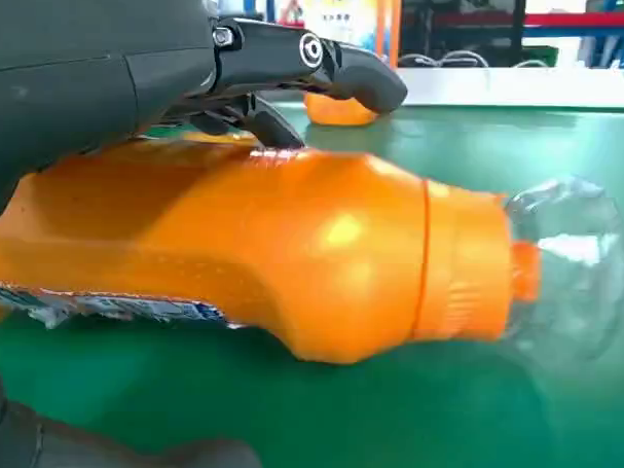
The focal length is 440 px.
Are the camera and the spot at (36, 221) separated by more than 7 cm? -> yep
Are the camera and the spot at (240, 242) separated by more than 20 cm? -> nope
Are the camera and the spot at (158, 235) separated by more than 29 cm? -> nope
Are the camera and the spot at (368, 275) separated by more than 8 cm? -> yep
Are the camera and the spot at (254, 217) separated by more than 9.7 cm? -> yep
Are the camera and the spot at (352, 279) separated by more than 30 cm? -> nope
